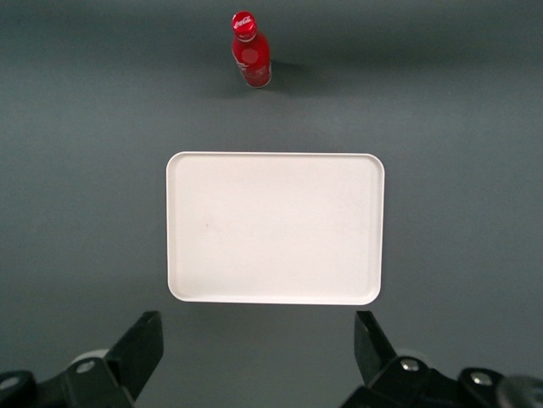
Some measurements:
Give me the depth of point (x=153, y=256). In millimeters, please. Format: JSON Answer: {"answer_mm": 581}
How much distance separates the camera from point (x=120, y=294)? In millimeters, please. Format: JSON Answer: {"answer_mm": 586}
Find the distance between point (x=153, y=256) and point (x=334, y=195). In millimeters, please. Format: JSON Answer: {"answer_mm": 339}
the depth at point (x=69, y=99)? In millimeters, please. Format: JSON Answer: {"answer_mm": 570}
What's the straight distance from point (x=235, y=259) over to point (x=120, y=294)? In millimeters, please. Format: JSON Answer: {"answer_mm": 219}
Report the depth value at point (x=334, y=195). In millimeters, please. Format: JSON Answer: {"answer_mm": 571}
